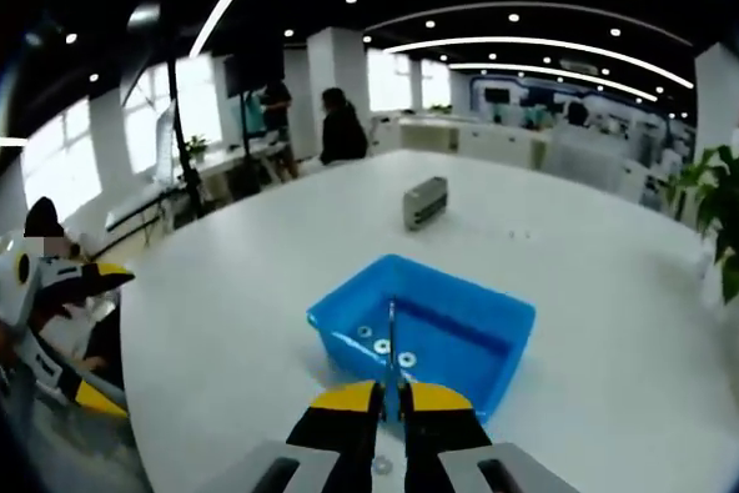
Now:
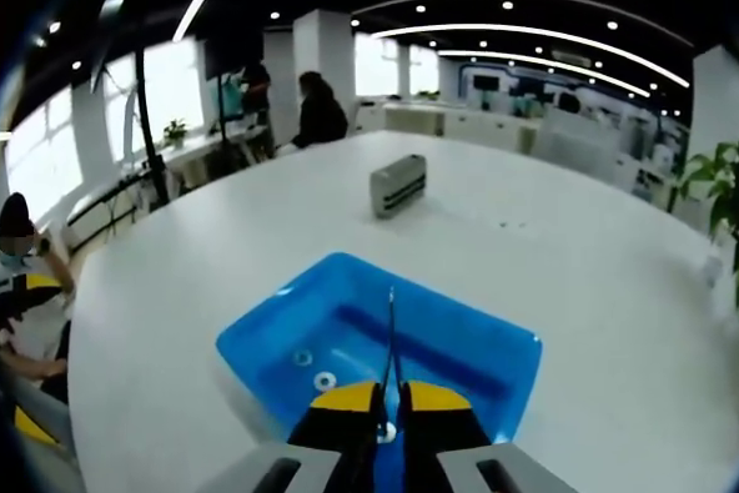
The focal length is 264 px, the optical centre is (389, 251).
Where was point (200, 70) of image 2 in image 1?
[218, 87]
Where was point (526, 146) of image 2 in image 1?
[537, 159]
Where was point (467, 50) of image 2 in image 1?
[477, 63]
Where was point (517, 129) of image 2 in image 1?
[528, 141]
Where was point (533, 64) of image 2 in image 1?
[542, 74]
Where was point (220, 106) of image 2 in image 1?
[243, 123]
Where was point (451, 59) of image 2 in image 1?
[462, 72]
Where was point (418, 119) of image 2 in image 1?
[433, 134]
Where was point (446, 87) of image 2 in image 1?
[458, 101]
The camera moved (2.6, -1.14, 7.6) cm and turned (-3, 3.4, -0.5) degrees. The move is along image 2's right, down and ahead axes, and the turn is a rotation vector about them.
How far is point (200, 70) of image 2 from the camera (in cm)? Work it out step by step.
Match in image 1: (218, 87)
Lens distortion: too large to triangulate
Estimated depth ≈ 227.1 cm
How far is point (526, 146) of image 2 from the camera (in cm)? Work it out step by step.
Match in image 1: (537, 159)
Lens distortion: too large to triangulate
Estimated depth ≈ 217.5 cm
